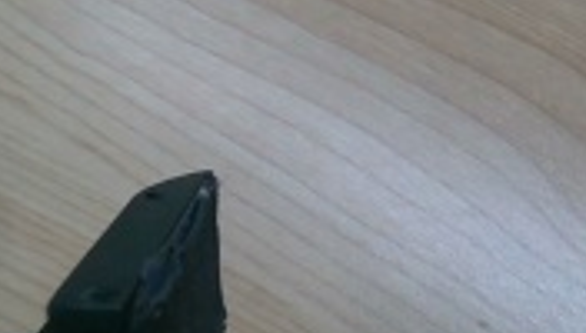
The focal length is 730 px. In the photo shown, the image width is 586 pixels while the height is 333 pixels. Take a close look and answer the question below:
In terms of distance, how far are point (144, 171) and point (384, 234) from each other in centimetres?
5.9

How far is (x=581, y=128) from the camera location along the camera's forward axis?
16.5 centimetres

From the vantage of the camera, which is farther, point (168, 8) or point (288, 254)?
point (168, 8)

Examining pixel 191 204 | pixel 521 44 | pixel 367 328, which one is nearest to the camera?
pixel 191 204

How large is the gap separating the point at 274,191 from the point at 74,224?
4.7cm

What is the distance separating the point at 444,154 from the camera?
167 mm

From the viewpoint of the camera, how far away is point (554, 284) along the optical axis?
0.15 meters

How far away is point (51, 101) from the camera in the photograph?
18.5 cm

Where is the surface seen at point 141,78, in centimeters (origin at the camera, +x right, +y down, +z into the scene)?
(-3.7, -2.2, 18.5)

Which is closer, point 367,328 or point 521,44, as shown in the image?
point 367,328

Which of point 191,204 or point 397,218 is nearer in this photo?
point 191,204

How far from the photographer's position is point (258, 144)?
6.84 inches

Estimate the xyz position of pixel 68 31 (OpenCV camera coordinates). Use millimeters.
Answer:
(-57, -35, 193)

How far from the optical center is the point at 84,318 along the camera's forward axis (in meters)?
0.07

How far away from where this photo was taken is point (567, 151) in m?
0.16

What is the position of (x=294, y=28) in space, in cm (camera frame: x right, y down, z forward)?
(0.1, -3.5, 18.5)

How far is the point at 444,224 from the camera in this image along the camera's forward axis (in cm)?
16.1

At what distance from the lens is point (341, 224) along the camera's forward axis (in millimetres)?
164

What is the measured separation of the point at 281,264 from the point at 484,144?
0.179 feet

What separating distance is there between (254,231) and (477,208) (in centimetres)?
5.1

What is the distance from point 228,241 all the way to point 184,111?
0.04m

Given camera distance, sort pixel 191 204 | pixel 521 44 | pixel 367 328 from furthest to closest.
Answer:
1. pixel 521 44
2. pixel 367 328
3. pixel 191 204
